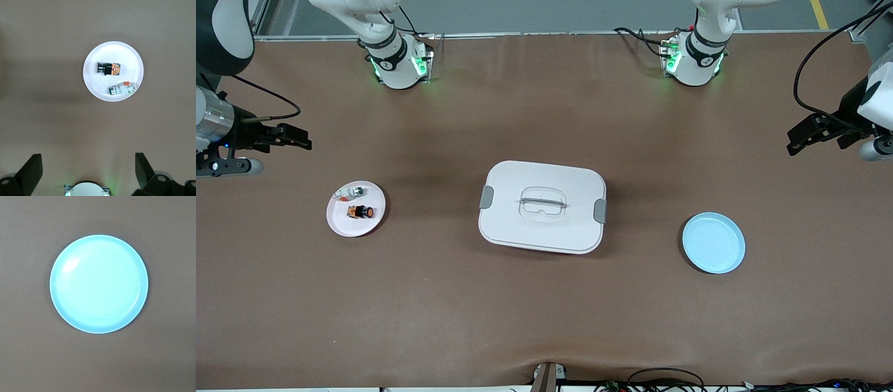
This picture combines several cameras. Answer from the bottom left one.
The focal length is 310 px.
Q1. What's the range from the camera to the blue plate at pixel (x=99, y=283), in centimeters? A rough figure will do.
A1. 59 cm.

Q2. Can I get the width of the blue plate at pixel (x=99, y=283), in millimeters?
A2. 188 mm.

